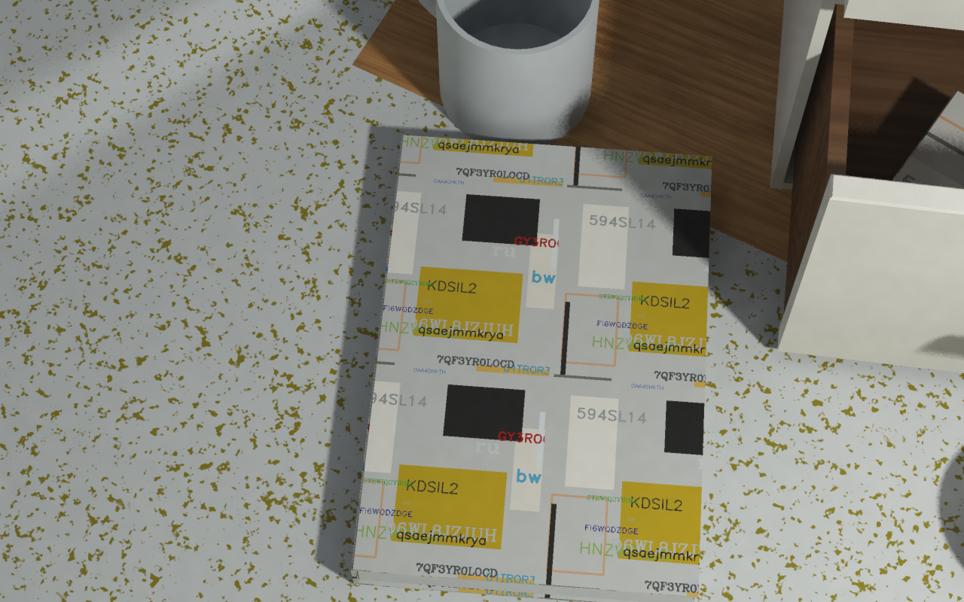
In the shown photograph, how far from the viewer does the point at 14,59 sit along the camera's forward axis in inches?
37.66

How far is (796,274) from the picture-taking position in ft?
2.79

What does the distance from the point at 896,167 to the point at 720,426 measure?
0.17 m

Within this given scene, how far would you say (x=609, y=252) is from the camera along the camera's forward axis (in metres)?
0.88

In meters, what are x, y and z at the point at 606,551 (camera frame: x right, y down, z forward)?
(0.055, 0.112, 0.816)

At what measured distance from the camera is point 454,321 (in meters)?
0.87

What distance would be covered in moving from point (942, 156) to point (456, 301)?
0.24 meters

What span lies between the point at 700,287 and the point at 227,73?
27.3cm

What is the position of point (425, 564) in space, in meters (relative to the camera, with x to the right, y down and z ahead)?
(-0.025, 0.117, 0.814)

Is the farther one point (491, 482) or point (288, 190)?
point (288, 190)

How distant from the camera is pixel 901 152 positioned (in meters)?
0.92

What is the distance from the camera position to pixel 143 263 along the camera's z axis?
0.90 m

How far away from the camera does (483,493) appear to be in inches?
32.63

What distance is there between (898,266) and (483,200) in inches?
8.36

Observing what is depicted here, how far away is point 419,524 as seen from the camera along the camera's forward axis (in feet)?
2.70

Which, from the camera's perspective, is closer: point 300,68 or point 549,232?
point 549,232

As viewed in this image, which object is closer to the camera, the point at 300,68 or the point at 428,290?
the point at 428,290
